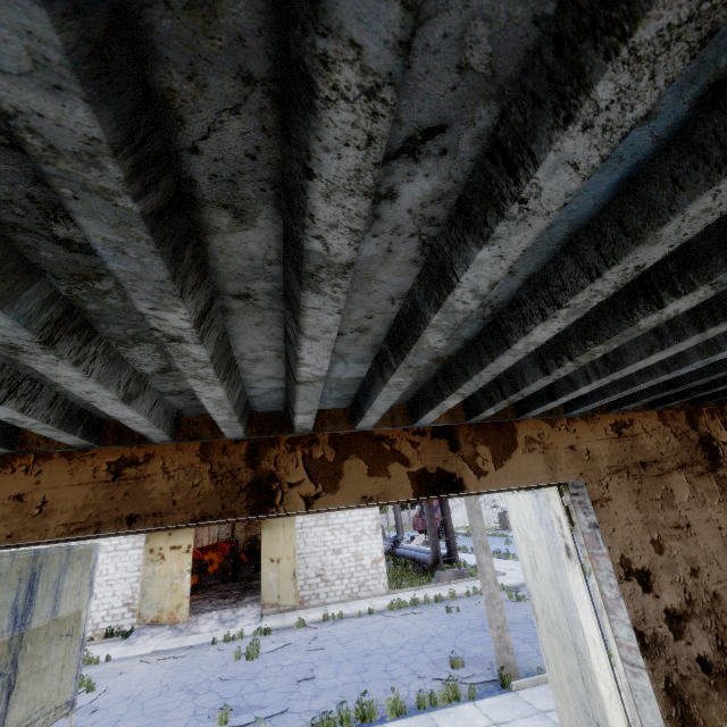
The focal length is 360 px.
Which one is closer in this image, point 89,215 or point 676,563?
point 89,215

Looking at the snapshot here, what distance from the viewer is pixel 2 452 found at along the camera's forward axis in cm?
258

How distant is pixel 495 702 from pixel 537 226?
405 inches

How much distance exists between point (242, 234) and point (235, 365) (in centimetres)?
101

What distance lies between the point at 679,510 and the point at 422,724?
23.2ft

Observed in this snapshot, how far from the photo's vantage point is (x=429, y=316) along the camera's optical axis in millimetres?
1464

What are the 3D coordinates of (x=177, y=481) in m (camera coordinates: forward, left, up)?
(2.79, 1.43, -0.90)

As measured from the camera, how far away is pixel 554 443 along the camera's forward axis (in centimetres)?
353

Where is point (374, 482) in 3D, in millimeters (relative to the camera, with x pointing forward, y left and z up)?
(3066, -91, -1001)

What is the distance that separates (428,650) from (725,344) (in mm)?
12263

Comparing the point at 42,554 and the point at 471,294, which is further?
the point at 42,554

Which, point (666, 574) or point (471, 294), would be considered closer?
point (471, 294)

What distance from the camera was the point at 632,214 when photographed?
3.75 ft

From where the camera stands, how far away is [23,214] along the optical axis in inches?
39.0

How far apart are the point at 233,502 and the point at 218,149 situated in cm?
258

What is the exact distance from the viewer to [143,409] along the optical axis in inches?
85.4

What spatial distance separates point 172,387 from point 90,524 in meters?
1.29

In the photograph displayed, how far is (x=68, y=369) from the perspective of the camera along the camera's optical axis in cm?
151

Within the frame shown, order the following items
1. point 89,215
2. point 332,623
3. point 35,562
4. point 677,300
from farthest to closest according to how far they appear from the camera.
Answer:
point 332,623 → point 35,562 → point 677,300 → point 89,215

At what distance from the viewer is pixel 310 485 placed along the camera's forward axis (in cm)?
296

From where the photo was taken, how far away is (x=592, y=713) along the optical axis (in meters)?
3.77

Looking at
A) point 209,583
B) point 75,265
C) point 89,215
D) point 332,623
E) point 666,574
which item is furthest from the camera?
point 209,583

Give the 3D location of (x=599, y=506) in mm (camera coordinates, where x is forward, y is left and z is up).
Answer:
(3361, -2180, -1318)
